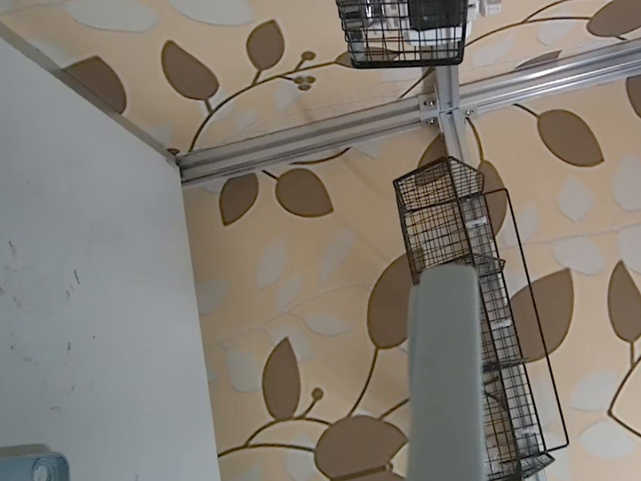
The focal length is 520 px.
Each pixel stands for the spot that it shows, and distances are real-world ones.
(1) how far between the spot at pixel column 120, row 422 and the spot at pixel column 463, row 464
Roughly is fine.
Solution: 555 mm
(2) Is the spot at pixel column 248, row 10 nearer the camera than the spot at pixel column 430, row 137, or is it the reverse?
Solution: the spot at pixel column 248, row 10
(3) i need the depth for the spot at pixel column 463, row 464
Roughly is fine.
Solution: 68 mm
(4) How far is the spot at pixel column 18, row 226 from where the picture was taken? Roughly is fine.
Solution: 514 mm
